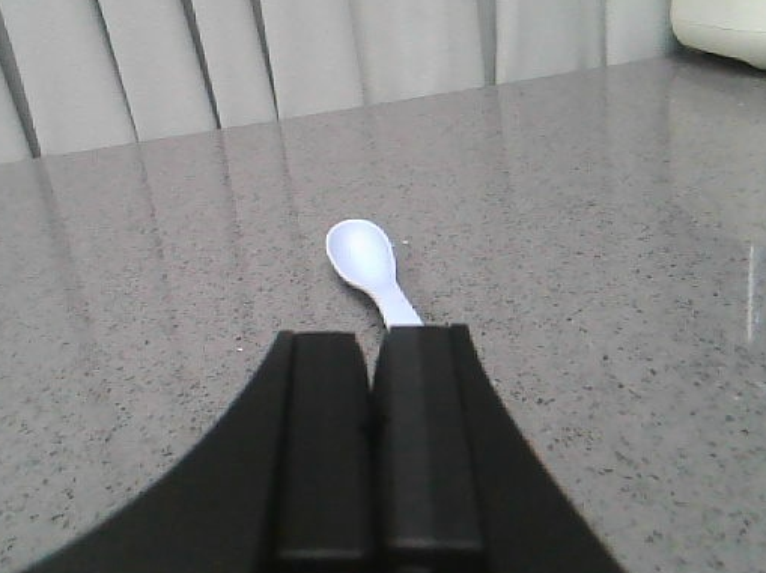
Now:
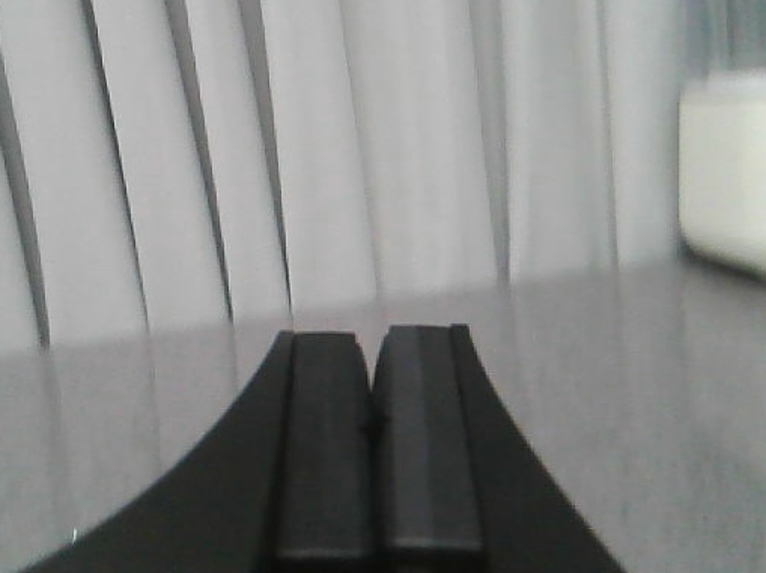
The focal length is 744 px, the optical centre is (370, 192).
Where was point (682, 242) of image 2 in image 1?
[671, 38]
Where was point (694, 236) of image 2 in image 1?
[684, 30]
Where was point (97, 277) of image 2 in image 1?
[78, 85]
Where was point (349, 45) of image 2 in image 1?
out of view
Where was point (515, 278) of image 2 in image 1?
[502, 79]
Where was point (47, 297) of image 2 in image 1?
[30, 105]
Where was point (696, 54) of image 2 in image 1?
out of view
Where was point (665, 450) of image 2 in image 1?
[643, 218]
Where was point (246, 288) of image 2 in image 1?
[231, 94]
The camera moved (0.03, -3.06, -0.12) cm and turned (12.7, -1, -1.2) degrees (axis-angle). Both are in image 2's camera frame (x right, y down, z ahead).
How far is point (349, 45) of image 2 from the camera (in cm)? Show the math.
In image 1: out of view, so can't triangulate
Estimated depth ≈ 77.0 cm
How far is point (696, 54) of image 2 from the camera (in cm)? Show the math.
In image 1: out of view, so can't triangulate
Estimated depth ≈ 77.3 cm
